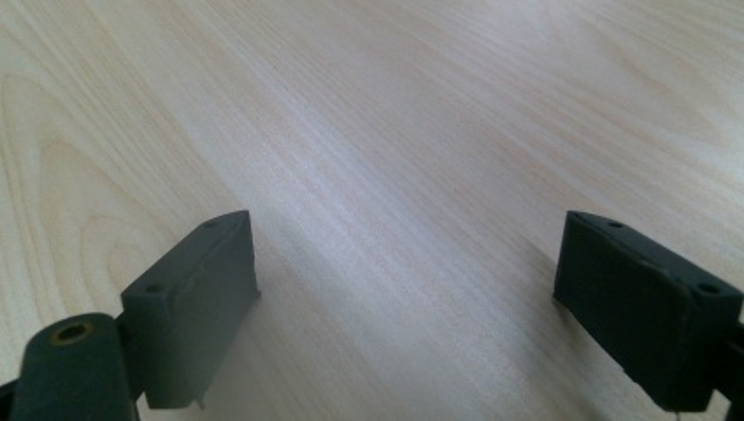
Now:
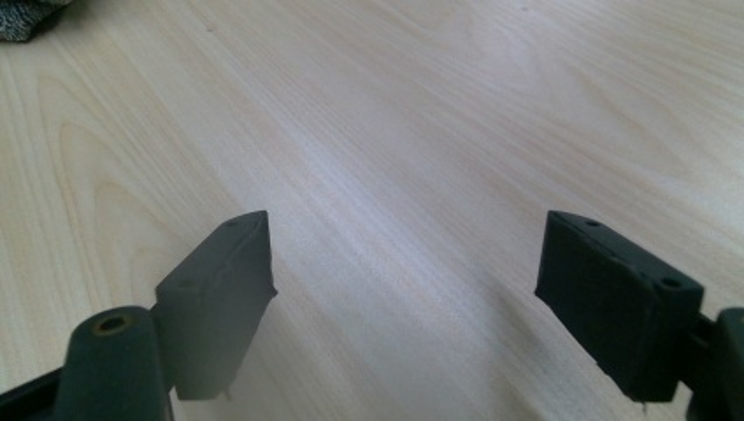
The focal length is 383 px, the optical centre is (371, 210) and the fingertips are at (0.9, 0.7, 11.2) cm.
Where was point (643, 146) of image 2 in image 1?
[666, 107]
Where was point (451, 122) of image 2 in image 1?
[454, 79]
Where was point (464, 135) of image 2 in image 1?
[468, 94]
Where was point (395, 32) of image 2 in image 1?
out of view
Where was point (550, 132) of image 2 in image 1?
[564, 91]
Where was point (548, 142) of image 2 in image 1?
[562, 103]
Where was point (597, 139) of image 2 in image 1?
[616, 99]
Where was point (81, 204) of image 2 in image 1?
[24, 164]
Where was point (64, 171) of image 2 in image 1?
[4, 127]
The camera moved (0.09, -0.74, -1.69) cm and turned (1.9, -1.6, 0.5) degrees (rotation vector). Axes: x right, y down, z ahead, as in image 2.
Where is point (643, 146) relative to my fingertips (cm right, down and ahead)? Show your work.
Match in image 1: (666, 107)
Lens distortion: small
With the camera's turn undone = (666, 107) rotated by (-1.9, 1.6, -0.5) degrees = (680, 116)
Shift in x = 680 - 643 = 37 px
Pixels from centre = 680 - 371 = 309 px
Depth = (focal length × move right - pixels from centre × move ahead) / shift = (383 × 0.09 - 309 × (-1.69)) / 37 = (34.47 - (-522.21)) / 37 = 556.68 / 37 = 15.0 cm
Right of the camera = (x - centre x) × depth / focal length = (643 - 371) × 15.0 / 383 = 10.7 cm
Down from the camera = (y - centre y) × depth / focal length = (146 - 210) × 15.0 / 383 = -2.5 cm
Offset = (right, down, depth) - fingertips = (10.7, -2.5, 15.0) - (0.9, 0.7, 11.2) = (9.8, -3.2, 3.8) cm
Between the fingers? no
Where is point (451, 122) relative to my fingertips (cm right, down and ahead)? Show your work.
Match in image 1: (454, 79)
Lens distortion: small
With the camera's turn undone = (454, 79) rotated by (-1.9, 1.6, -0.5) degrees = (463, 91)
Shift in y = 91 - 122 = -31 px
Pixels from centre = 91 - 210 = -119 px
Depth = (focal length × move down - pixels from centre × move ahead) / shift = (383 × (-0.74) - (-119) × (-1.69)) / (-31) = (-283.42 - 201.11) / (-31) = -484.53 / (-31) = 15.6 cm
Right of the camera = (x - centre x) × depth / focal length = (451 - 371) × 15.6 / 383 = 3.3 cm
Down from the camera = (y - centre y) × depth / focal length = (122 - 210) × 15.6 / 383 = -3.6 cm
Offset = (right, down, depth) - fingertips = (3.3, -3.6, 15.6) - (0.9, 0.7, 11.2) = (2.4, -4.3, 4.4) cm
Between the fingers? no
